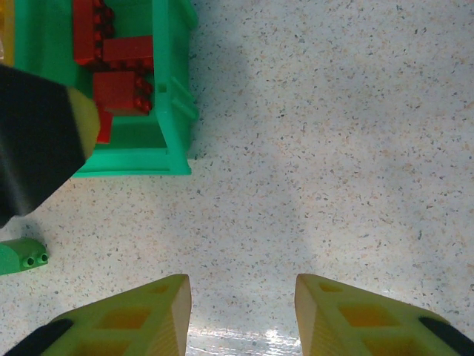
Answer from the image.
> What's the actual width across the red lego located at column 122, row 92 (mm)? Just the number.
47
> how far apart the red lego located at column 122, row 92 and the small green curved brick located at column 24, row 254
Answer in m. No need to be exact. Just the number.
0.18
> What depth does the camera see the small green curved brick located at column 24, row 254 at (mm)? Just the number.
271
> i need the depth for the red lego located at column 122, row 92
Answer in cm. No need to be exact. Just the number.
25
